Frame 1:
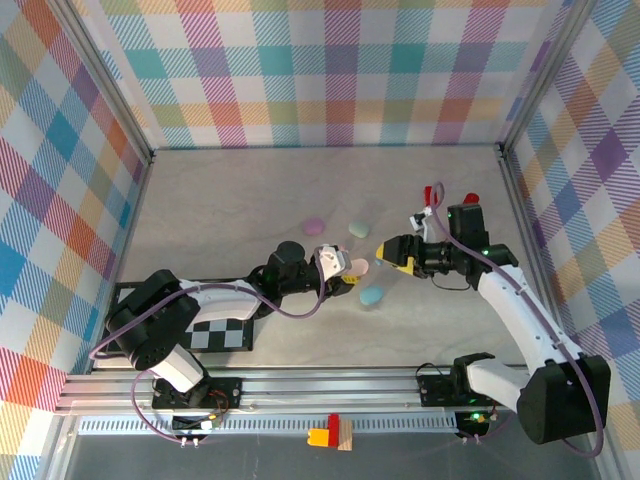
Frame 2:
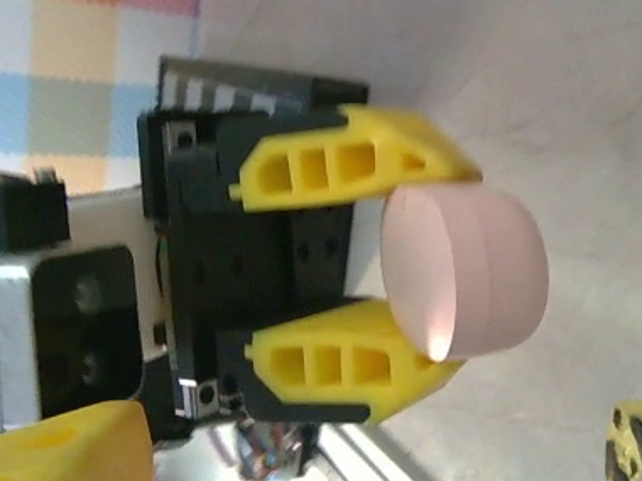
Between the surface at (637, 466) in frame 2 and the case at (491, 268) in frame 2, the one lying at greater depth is the case at (491, 268) in frame 2.
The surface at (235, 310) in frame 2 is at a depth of 21.2 centimeters.
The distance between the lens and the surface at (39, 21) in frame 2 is 71.2 centimeters.
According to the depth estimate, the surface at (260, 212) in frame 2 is 21.9 centimeters from the camera.
